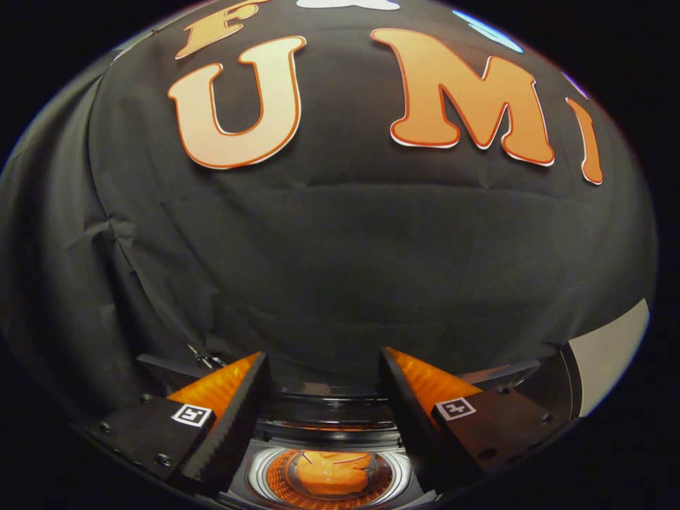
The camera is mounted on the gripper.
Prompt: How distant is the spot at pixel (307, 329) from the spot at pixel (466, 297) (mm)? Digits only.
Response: 382

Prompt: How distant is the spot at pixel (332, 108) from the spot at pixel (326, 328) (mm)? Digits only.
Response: 519

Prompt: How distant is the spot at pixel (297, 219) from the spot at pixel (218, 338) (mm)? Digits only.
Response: 526

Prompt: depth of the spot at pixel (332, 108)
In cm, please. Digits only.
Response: 28.6

